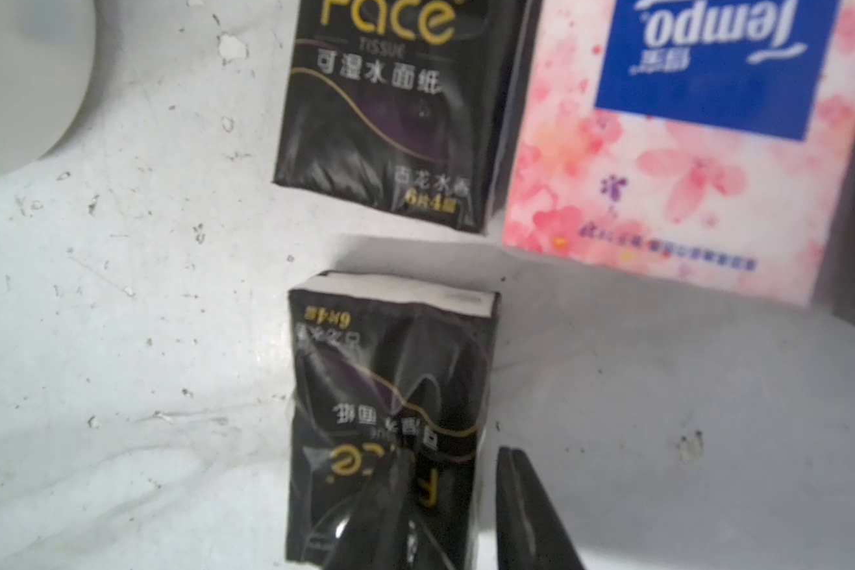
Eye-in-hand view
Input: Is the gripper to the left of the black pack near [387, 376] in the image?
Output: nope
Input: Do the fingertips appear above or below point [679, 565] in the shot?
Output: above
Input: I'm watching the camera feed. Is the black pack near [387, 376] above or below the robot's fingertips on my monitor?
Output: above
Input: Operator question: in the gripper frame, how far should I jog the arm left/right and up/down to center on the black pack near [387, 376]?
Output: 0.6 inches left, 0.8 inches up
